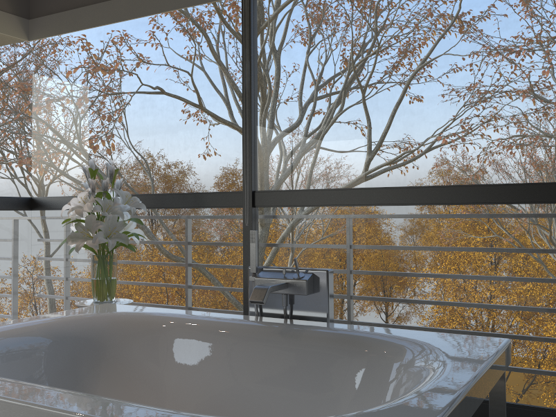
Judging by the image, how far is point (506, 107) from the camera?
14.5 feet

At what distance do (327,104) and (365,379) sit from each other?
10.3 feet

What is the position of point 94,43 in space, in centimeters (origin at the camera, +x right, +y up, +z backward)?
(-199, 179, -662)

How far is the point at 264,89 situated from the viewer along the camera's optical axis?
1597 centimetres

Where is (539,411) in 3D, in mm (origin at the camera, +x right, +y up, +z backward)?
(1140, -884, -2705)

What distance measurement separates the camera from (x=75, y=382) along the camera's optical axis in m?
2.61

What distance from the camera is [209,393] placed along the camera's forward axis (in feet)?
8.22

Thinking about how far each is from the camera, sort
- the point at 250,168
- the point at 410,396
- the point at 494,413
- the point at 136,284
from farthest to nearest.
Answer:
the point at 136,284 > the point at 250,168 > the point at 494,413 > the point at 410,396

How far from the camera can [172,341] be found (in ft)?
8.82

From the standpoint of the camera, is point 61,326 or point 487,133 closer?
point 61,326

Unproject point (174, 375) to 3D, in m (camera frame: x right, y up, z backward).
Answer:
(-0.44, -0.71, -2.62)

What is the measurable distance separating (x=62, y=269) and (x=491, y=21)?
4748mm

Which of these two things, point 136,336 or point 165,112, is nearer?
point 136,336

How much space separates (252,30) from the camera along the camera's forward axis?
343 centimetres

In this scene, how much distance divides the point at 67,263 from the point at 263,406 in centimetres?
694

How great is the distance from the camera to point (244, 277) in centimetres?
343

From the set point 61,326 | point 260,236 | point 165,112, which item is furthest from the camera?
point 260,236

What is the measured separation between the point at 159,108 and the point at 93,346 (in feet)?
11.8

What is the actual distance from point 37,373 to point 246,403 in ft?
2.85

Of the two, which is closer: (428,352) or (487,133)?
(428,352)

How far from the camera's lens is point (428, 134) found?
4.62 m

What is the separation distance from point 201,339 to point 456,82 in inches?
120

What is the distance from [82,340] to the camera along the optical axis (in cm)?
269
